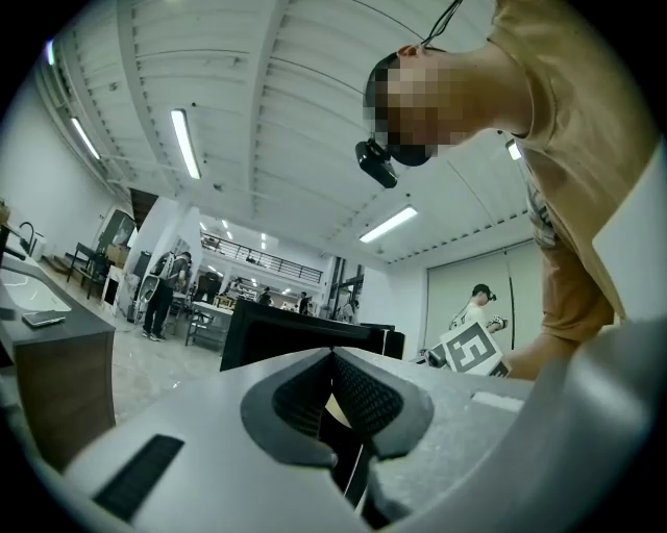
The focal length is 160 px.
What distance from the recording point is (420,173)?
162.5 centimetres

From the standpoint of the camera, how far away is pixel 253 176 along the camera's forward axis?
2133 millimetres

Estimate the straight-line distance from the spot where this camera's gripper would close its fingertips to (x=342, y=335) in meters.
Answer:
0.276

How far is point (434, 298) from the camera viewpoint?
320.0cm

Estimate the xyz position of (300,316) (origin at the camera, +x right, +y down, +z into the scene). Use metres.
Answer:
(-0.069, 0.105, 0.325)

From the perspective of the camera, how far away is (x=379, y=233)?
99.28 inches

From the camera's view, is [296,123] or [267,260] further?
[267,260]

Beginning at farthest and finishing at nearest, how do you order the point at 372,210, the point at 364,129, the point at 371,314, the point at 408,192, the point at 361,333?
the point at 371,314, the point at 372,210, the point at 408,192, the point at 364,129, the point at 361,333

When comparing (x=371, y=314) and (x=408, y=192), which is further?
(x=371, y=314)

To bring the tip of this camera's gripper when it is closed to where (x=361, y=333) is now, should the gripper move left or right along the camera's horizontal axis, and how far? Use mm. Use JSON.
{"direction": "right", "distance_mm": 65}

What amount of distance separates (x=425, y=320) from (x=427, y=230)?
199.9cm

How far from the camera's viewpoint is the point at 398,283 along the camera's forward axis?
3987mm

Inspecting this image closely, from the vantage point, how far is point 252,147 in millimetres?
1585

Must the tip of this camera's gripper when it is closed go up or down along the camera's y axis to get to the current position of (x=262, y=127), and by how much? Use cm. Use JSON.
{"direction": "up", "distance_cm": 172.5}

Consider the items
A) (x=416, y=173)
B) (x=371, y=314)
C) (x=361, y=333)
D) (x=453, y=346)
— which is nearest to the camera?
(x=453, y=346)

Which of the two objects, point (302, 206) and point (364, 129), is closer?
point (364, 129)

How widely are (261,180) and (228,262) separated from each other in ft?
11.072

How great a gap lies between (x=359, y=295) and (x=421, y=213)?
3.511 meters

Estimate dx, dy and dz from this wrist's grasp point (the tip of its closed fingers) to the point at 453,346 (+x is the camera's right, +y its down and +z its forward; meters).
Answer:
(0.146, 0.046, 0.050)

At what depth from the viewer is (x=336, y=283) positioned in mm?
5251

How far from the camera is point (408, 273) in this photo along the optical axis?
3.805 metres

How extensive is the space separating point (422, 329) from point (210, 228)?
260.12 inches

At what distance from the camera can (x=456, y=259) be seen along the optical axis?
9.062ft

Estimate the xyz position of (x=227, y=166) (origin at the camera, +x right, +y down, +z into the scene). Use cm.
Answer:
(-167.9, -163.5, 198.9)

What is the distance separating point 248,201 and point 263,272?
2.709 metres

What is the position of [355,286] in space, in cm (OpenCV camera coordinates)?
(75.5, 61.9, 515.2)

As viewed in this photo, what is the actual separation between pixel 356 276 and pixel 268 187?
374.6 cm
